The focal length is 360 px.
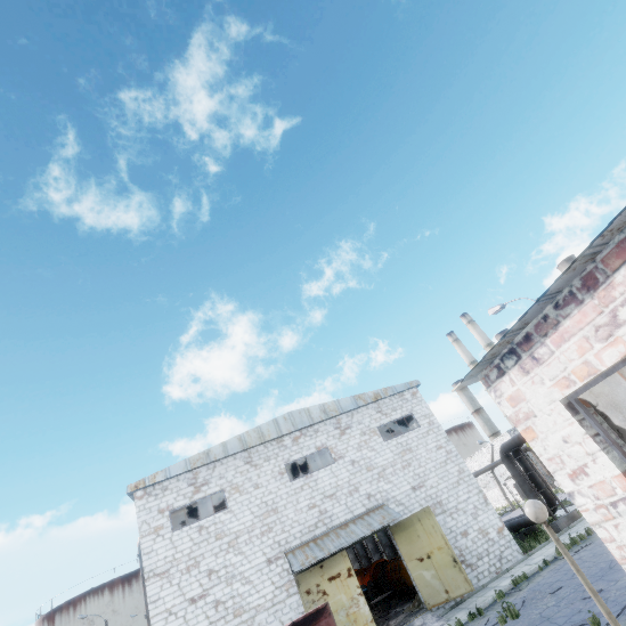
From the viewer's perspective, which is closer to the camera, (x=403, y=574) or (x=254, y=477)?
(x=254, y=477)

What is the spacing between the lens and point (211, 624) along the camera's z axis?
16659mm

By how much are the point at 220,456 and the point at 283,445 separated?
12.1 feet

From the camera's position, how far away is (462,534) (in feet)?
67.2

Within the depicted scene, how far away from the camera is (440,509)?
21159 millimetres

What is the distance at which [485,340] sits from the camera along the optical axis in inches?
2956

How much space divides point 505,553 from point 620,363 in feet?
74.7

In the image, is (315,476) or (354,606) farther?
(315,476)

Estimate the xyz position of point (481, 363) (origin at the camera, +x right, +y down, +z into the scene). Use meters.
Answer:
(1.94, 0.58, 4.19)

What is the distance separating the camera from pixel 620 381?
4.52 metres

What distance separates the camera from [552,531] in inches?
214

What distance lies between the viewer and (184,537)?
1852 centimetres

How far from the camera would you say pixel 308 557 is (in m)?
17.8

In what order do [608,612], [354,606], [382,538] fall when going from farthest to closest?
[382,538] → [354,606] → [608,612]

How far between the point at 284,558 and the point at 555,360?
19.6 meters

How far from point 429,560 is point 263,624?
27.9 feet

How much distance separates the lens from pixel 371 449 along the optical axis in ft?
74.6

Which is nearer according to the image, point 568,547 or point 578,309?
point 578,309

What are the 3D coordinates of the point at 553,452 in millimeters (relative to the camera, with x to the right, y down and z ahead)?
(2547, 1477, 3853)

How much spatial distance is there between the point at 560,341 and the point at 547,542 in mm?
23601

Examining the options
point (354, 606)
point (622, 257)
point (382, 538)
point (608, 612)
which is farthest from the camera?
point (382, 538)

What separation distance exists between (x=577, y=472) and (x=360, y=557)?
47.1 meters

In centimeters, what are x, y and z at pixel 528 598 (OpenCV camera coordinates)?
(813, 1076, 1379)
